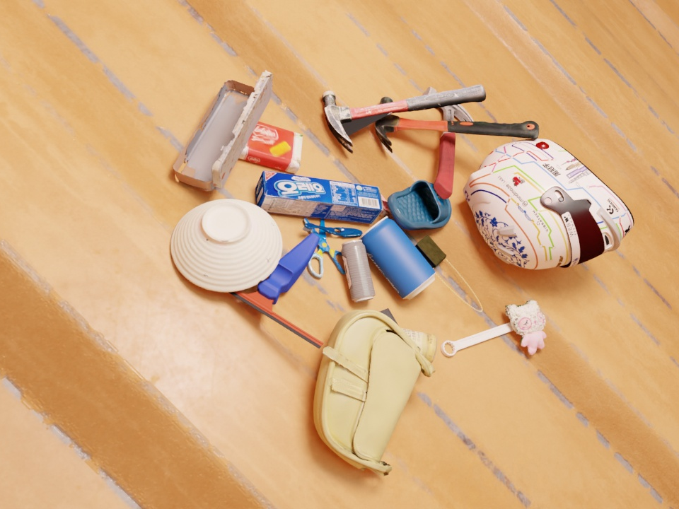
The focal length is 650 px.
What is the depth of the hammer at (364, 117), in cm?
129.5
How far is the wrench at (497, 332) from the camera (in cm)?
128.1
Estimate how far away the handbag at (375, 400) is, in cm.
102.7
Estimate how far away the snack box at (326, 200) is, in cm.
117.5
